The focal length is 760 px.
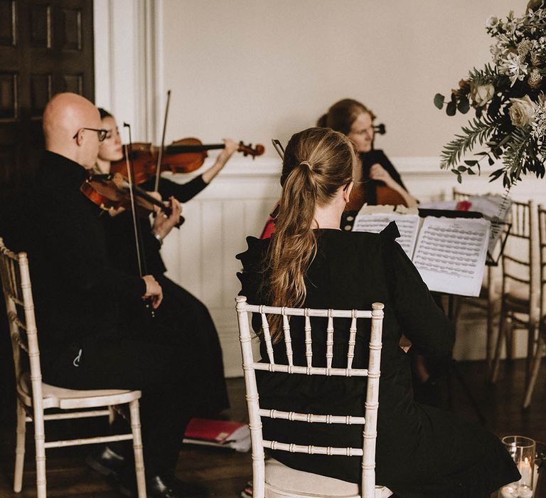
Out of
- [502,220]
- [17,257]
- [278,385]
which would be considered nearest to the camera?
[278,385]

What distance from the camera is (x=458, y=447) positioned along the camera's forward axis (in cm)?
183

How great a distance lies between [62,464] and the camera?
294cm

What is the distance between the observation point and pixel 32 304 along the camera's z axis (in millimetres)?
2316

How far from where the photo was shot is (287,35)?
3.92 meters

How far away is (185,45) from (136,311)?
1.40 metres

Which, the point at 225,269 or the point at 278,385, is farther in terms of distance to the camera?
the point at 225,269

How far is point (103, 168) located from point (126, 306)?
60 cm

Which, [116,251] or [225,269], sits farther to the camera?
[225,269]

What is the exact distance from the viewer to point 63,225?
91.9 inches

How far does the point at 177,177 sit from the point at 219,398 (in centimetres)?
114

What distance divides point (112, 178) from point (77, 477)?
3.77 ft

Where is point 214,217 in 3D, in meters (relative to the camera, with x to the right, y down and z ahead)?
(-0.30, -0.16, 3.92)

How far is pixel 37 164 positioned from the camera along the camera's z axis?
365 centimetres

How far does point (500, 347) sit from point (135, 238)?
1951 millimetres

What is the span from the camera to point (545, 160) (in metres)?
2.18

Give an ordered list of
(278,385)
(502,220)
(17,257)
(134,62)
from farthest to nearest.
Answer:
(134,62) > (502,220) > (17,257) > (278,385)

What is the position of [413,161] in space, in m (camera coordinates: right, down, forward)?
(0.77, -0.48, 4.16)

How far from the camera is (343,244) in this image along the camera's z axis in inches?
68.2

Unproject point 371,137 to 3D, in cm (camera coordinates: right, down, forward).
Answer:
(48, -54, 367)

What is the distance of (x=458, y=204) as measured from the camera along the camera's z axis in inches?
135

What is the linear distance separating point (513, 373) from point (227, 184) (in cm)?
184

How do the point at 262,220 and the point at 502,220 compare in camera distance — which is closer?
the point at 502,220
